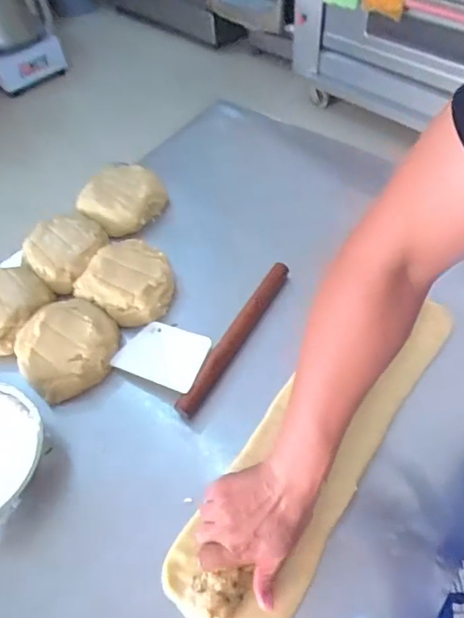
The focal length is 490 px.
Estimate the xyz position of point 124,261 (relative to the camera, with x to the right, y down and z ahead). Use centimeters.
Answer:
(-16.9, -7.5, 76.3)

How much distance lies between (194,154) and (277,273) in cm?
36.0

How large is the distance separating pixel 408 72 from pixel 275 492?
1916 millimetres

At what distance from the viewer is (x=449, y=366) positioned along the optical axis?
33.69 inches

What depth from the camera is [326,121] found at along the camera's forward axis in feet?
7.410

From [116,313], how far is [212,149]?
0.423m

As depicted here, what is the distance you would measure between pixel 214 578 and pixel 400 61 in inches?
77.89

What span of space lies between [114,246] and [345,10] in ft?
5.493

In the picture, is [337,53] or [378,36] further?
[337,53]

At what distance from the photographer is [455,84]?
183.5cm

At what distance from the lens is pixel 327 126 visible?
2256 millimetres

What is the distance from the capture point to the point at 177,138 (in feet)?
3.141

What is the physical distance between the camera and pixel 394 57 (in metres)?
1.885

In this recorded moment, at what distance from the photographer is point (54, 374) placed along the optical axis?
66.8 centimetres

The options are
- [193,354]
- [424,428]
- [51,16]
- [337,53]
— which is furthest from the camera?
[51,16]

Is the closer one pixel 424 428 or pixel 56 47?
pixel 424 428

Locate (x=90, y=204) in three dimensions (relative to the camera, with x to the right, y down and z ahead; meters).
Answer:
(-0.250, -0.184, 0.858)

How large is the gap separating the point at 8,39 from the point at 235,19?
1140 millimetres

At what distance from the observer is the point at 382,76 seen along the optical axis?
6.517 feet

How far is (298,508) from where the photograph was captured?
19.25 inches

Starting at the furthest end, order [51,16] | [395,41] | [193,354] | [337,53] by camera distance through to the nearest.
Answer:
[51,16]
[337,53]
[395,41]
[193,354]

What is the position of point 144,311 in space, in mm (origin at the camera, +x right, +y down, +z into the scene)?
(-131, 3, 728)

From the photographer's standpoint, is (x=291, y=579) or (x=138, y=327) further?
(x=138, y=327)
